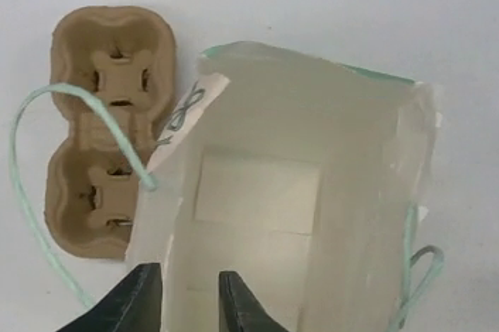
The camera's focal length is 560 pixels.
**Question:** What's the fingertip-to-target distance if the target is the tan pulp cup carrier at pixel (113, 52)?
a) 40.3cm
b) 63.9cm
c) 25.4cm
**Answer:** a)

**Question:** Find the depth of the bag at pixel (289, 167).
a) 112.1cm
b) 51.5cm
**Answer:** b)

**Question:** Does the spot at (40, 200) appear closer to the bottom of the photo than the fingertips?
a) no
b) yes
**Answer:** a)

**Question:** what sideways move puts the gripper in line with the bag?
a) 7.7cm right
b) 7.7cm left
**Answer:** a)

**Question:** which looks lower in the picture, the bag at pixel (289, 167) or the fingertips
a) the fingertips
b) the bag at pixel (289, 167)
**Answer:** a)

